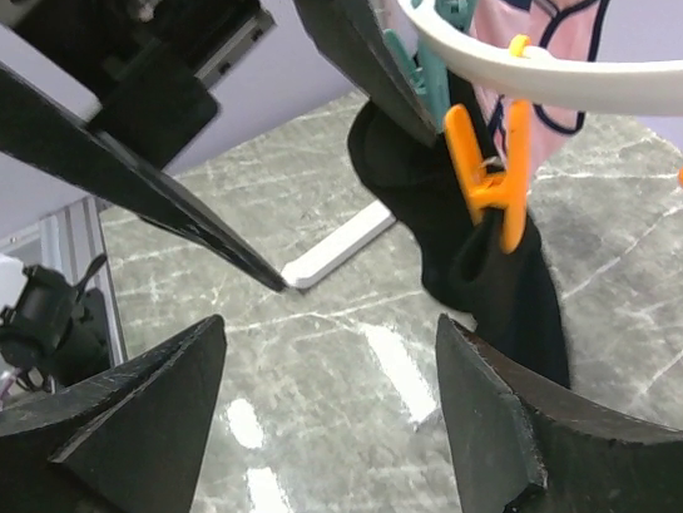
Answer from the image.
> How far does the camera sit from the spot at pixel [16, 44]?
approx. 59.1 centimeters
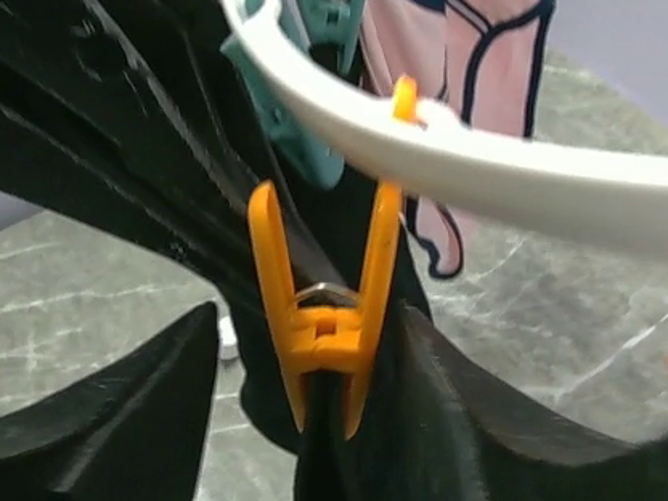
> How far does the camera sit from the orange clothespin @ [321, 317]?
approx. 12.8 centimeters
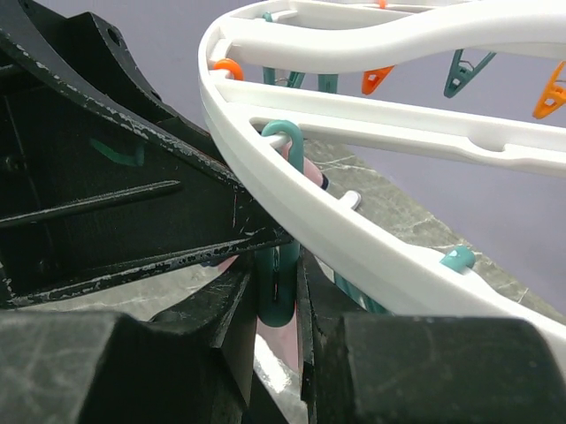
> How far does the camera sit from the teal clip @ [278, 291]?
approx. 12.5 centimeters
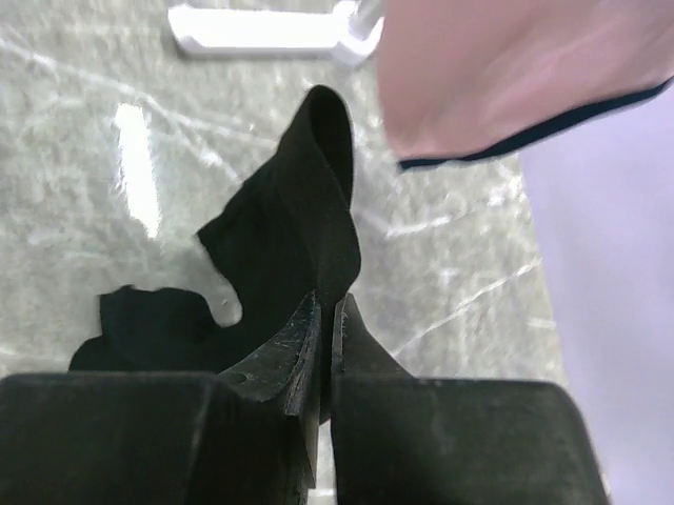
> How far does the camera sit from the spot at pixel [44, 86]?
approx. 29.1 centimeters
